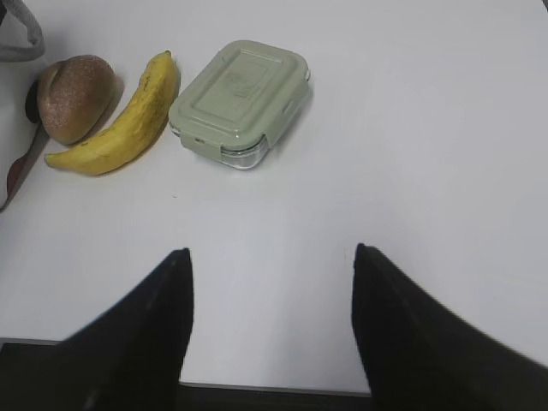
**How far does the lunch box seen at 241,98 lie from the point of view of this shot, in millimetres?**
401 mm

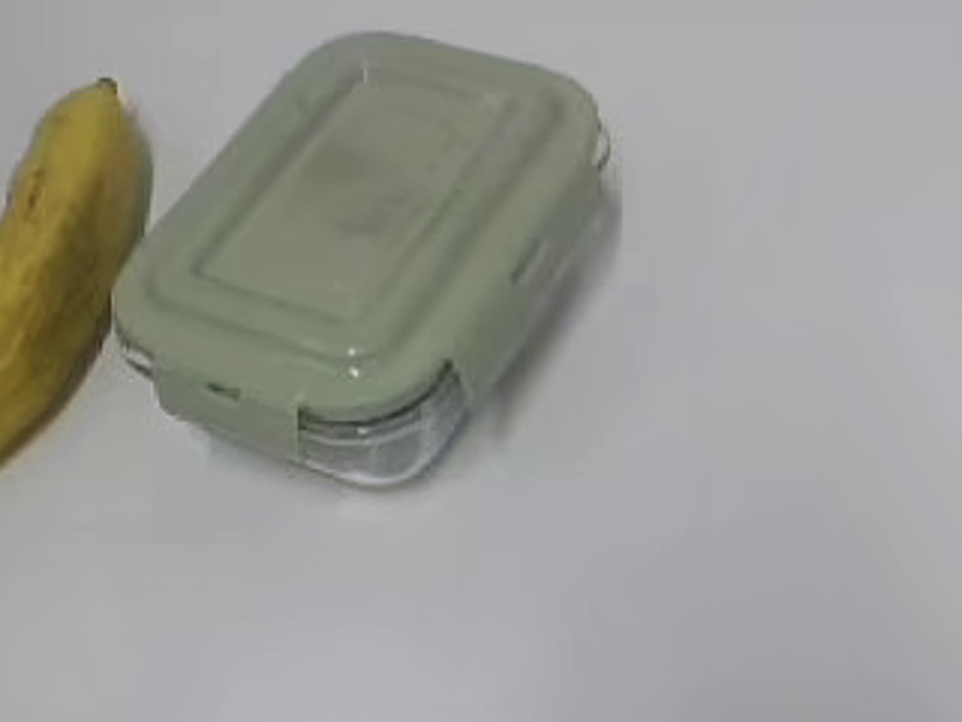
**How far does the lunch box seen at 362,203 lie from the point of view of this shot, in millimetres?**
406 mm

